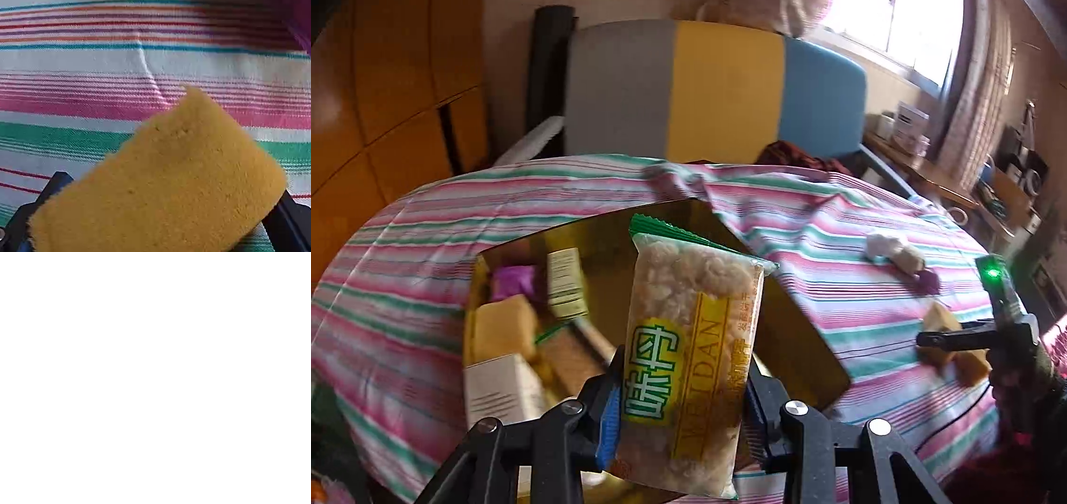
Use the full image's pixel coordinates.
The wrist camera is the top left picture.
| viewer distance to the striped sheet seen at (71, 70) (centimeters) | 14.5 |
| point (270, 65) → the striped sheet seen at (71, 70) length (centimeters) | 10.1 |
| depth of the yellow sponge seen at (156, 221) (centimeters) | 7.8 |
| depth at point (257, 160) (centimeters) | 8.7 |
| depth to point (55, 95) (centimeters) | 14.2 |
